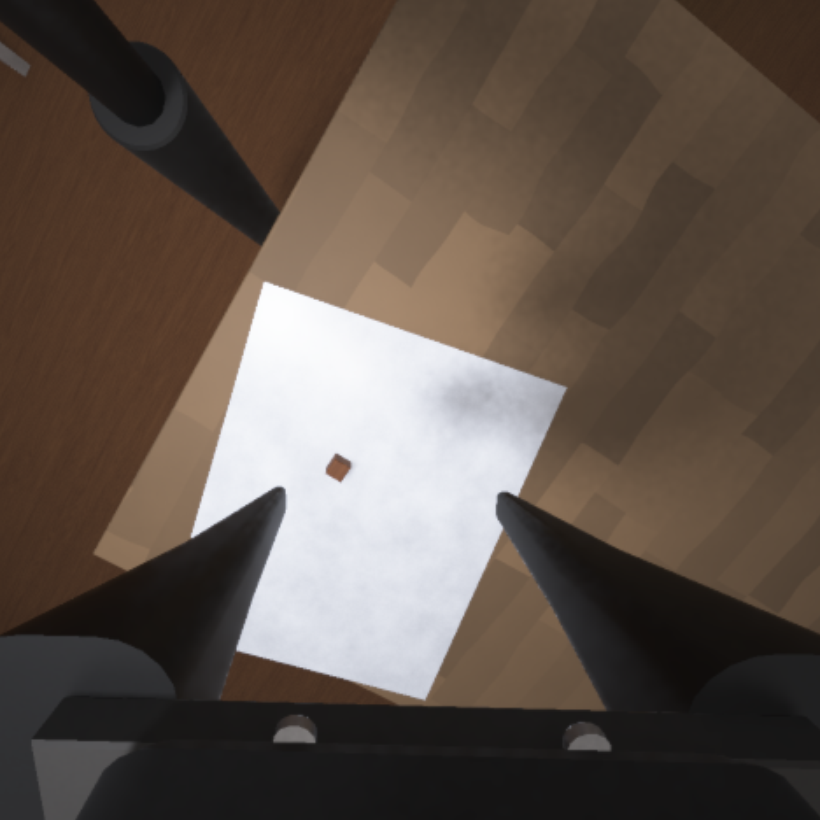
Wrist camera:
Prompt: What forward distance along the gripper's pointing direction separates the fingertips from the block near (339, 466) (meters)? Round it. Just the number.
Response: 0.28

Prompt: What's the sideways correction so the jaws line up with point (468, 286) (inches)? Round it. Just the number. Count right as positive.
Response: +4

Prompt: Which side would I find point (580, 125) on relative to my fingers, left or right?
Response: right

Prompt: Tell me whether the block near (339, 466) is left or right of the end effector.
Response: left

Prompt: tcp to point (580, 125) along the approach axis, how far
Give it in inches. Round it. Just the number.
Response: 12

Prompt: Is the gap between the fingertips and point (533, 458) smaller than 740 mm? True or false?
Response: true

